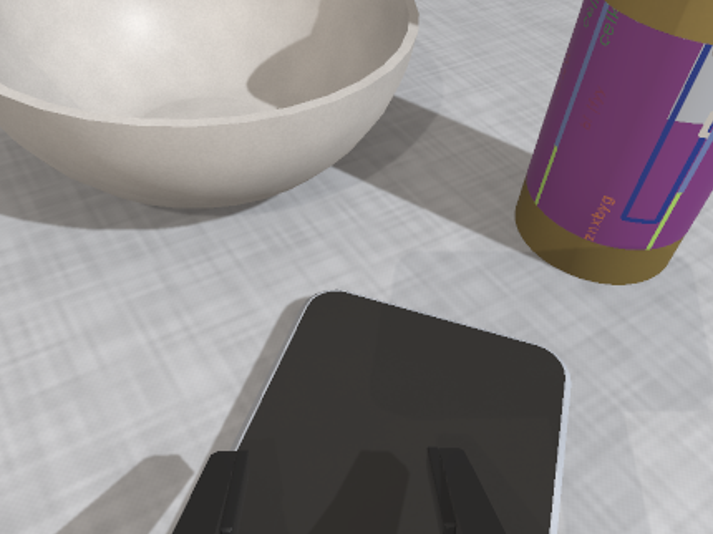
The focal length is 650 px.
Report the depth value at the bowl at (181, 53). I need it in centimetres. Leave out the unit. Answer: 25.3
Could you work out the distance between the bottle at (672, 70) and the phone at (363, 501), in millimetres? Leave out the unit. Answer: 120
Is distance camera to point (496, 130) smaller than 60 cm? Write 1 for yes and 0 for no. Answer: 1
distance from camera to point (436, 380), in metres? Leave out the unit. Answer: 0.158
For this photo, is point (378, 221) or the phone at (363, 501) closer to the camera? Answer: phone at (363, 501)
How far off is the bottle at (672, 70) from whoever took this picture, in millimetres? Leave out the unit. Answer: 151
